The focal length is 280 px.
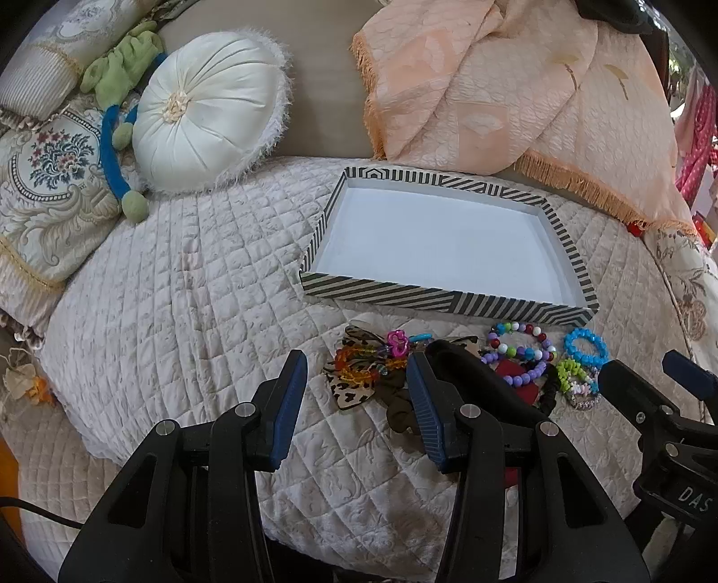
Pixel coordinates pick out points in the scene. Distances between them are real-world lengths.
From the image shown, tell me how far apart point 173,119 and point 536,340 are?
2.193 ft

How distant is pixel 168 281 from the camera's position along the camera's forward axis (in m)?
0.301

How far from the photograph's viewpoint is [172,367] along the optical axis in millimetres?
226

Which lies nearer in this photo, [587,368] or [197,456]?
[197,456]

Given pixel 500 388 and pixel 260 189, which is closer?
pixel 500 388

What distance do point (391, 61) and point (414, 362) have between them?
50.3 cm

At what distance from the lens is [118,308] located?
27.6cm

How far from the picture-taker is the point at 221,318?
265 millimetres

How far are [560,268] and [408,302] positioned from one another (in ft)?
0.765

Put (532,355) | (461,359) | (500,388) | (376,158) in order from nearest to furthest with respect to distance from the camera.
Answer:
(500,388), (461,359), (532,355), (376,158)

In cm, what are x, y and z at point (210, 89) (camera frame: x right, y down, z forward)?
(-26.0, -36.8, 34.4)

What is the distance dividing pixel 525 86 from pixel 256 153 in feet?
1.639

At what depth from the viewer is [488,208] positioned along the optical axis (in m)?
0.377

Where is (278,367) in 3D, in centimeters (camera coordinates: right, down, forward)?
(-6.7, 6.3, 22.9)

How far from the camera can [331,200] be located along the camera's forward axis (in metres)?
0.340

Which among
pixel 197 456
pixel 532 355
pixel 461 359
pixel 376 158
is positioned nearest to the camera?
pixel 197 456

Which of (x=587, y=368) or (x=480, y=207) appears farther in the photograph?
(x=480, y=207)

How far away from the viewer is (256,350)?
0.241m

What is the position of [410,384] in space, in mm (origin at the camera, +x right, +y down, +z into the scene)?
(23, 38, 109)

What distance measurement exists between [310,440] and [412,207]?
12.58 inches

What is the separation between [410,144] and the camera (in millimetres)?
462

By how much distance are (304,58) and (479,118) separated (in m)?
0.360

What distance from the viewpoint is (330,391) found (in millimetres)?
214
